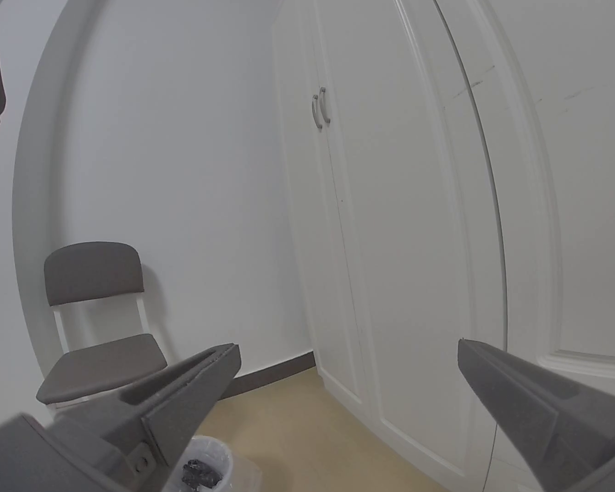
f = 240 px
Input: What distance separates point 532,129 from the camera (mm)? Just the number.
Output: 178
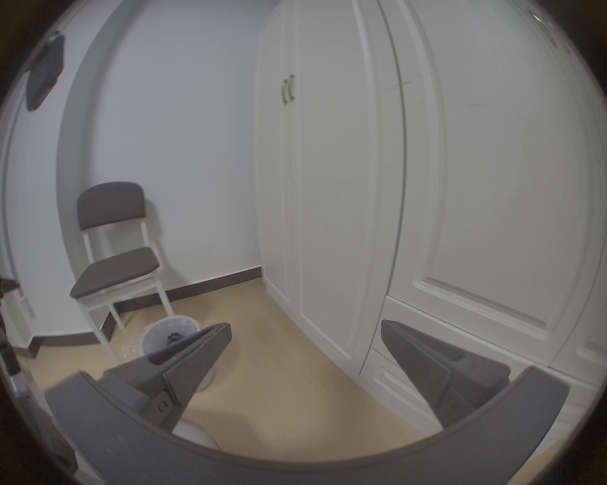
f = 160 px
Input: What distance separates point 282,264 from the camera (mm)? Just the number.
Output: 761
